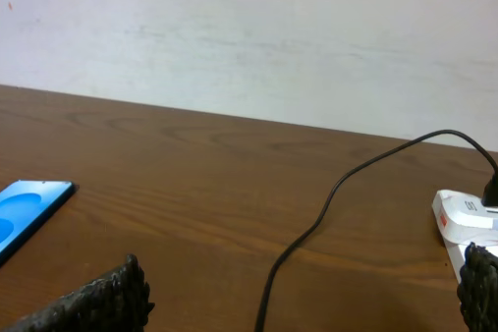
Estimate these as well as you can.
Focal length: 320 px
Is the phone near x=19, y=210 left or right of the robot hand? Left, no doubt.
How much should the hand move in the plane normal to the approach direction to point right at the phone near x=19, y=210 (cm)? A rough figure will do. Move 31 cm to the left and 11 cm down.
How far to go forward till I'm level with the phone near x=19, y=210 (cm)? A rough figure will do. Looks like 22 cm.
